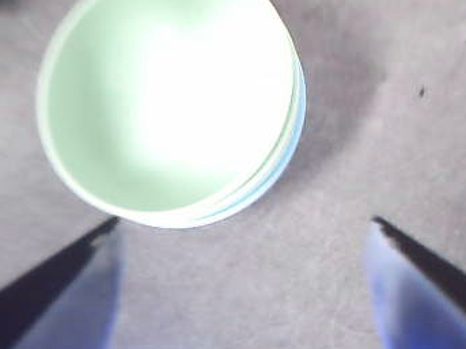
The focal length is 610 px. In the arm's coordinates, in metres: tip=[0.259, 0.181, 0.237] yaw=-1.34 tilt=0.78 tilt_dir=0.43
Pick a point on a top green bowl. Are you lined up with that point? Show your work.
Top green bowl: at (165, 83)
Going straight down, the gripper lands at: (322, 315)
Offset right in the picture ≈ -0.089 m
Offset up in the picture ≈ 0.136 m
Picture right, in the arm's axes = (cos(yaw), sin(yaw)) = (cos(-1.34), sin(-1.34)) = (0.229, -0.973)
Picture up, in the arm's axes = (-sin(yaw), cos(yaw)) = (0.973, 0.229)
Move = offset right · picture right + offset up · picture up = -0.089 · (0.229, -0.973) + 0.136 · (0.973, 0.229) = (0.112, 0.118) m
Target = tip + move = (0.259, 0.181) + (0.112, 0.118) = (0.371, 0.299) m
Length of the move = √(0.112² + 0.118²) = 0.163 m
Lined up (within 0.02 m)? 0.163 ≥ 0.02, so no
